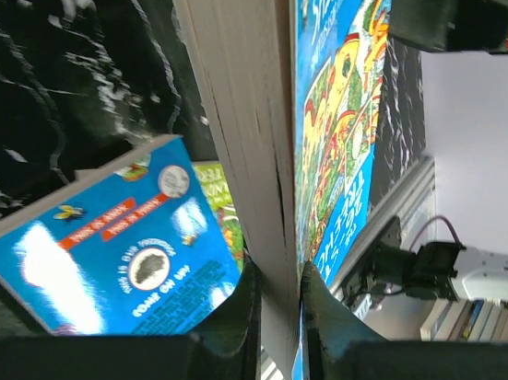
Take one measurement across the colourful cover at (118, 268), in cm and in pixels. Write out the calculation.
True size ≈ 12.9 cm
Opposite edges: (35, 316), (213, 216)
Size in pixels = √((213 - 35)² + (316 - 216)²) = 204 px
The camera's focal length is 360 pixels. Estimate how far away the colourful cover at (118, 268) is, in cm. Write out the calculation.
Depth = focal length × true size / size in pixels = 360 × 12.9 / 204 = 22.8 cm
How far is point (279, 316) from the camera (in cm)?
13.7
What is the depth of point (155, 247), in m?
0.24
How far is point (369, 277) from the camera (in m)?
0.60
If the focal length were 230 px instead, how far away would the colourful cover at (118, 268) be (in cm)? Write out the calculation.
Depth = focal length × true size / size in pixels = 230 × 12.9 / 204 = 14.5 cm
